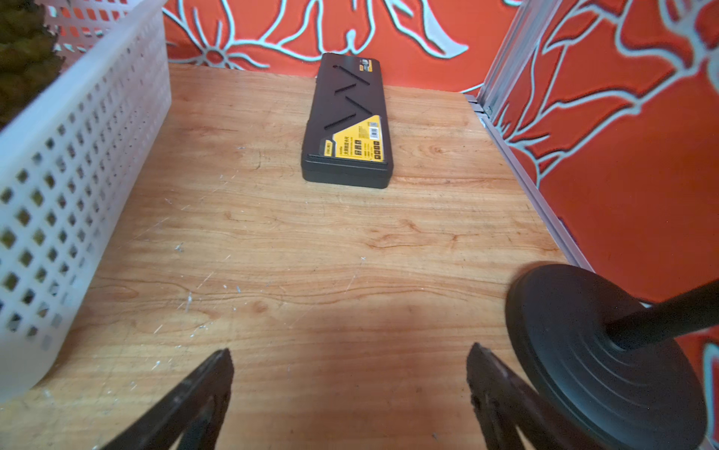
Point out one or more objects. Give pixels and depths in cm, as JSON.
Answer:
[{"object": "white basket", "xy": [78, 175], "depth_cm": 13.9}]

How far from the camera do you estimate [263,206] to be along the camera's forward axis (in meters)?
0.22

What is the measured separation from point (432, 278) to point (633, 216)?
21.9 cm

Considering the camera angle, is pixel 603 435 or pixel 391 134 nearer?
pixel 603 435

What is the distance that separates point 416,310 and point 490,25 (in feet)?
1.41

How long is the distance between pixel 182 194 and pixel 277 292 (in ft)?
0.41

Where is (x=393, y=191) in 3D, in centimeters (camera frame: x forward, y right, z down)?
(25.6, 4.2, -2.7)

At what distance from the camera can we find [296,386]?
14.6 centimetres

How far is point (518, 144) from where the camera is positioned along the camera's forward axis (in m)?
0.39

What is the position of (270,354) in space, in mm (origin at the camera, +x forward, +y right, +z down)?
(155, -50, 78)

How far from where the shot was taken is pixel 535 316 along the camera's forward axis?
17.8 cm

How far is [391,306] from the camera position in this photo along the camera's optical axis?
182mm

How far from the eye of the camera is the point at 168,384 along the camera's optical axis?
139mm

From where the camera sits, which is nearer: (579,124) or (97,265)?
(97,265)

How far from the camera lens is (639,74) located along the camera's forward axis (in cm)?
24.4

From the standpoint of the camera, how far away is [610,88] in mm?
268

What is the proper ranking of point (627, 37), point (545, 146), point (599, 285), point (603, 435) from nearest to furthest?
point (603, 435) < point (599, 285) < point (627, 37) < point (545, 146)

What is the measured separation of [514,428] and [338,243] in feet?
0.50
